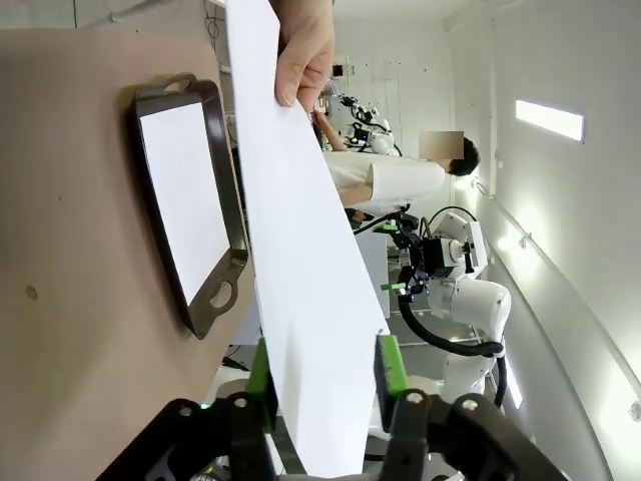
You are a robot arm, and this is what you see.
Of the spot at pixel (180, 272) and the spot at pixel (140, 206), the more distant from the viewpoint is the spot at pixel (180, 272).
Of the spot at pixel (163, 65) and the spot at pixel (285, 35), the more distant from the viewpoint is the spot at pixel (163, 65).
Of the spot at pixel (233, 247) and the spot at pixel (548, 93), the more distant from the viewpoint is the spot at pixel (548, 93).
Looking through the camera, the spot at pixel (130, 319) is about 40.6cm away.
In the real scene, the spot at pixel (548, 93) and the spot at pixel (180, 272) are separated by 312.1cm, point to point.
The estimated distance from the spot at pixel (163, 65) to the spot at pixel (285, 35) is 35.0cm.
